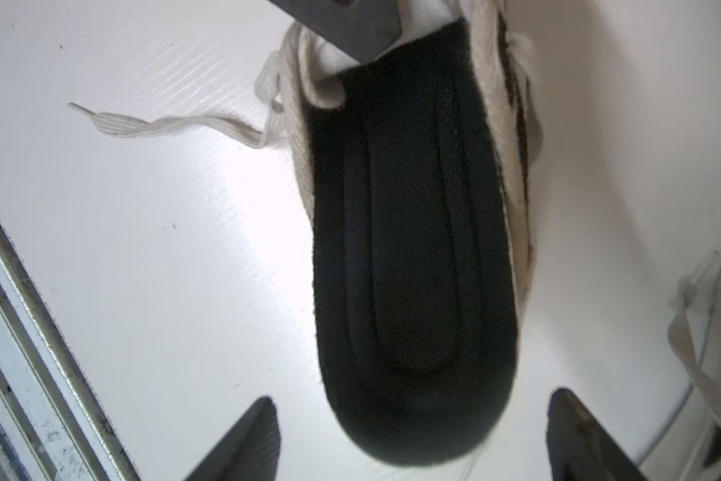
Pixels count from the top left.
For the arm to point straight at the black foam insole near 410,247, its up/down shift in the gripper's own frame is 1.9 centimetres up.
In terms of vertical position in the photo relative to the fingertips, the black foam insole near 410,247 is further up.
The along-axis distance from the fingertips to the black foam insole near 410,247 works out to 4.2 centimetres.
